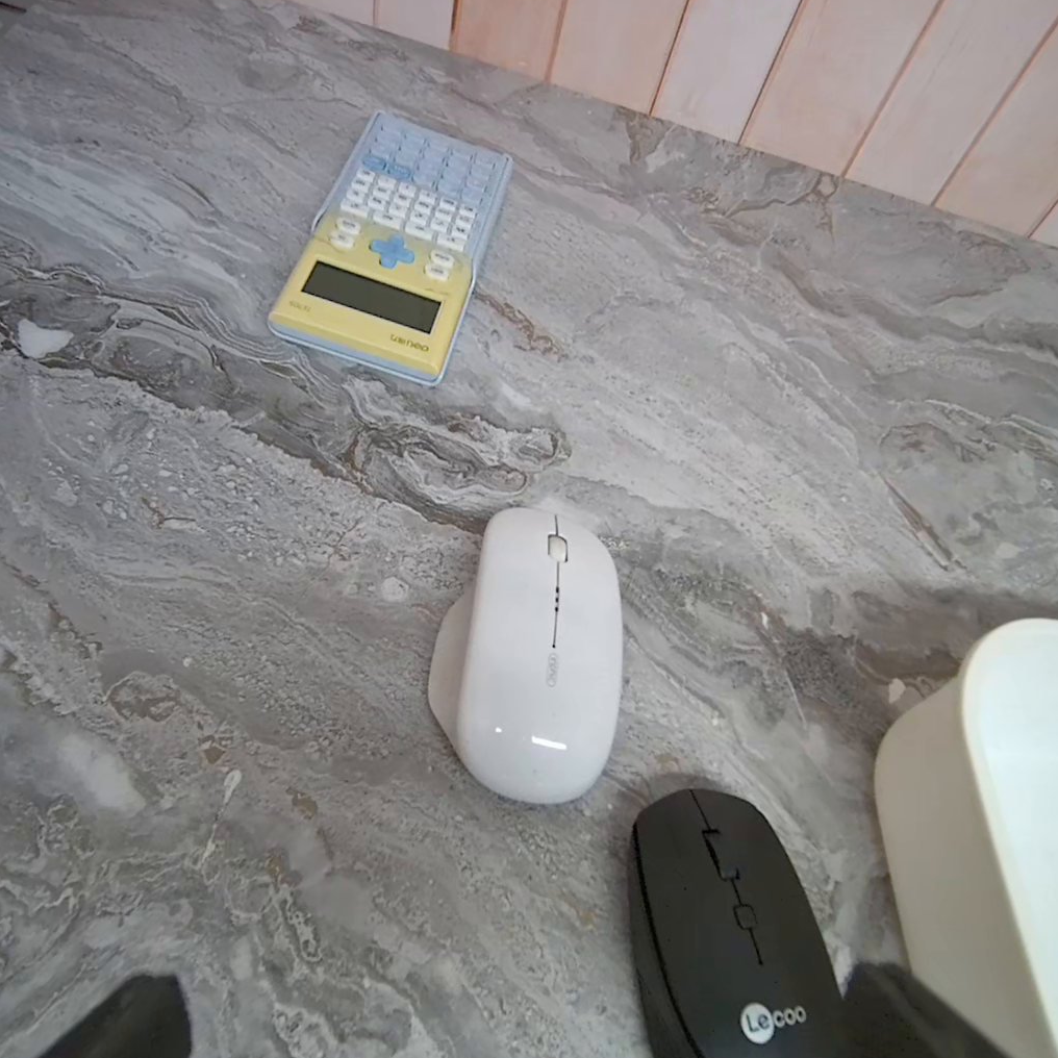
object length the white mouse seen at [532, 653] - 103 mm
the white mouse seen at [532, 653] width estimate - 70 mm
3D distance between the white mouse seen at [532, 653] and the black mouse seen at [732, 963] - 106 mm
sensor-to-black mouse seen at [732, 963] distance - 206 mm
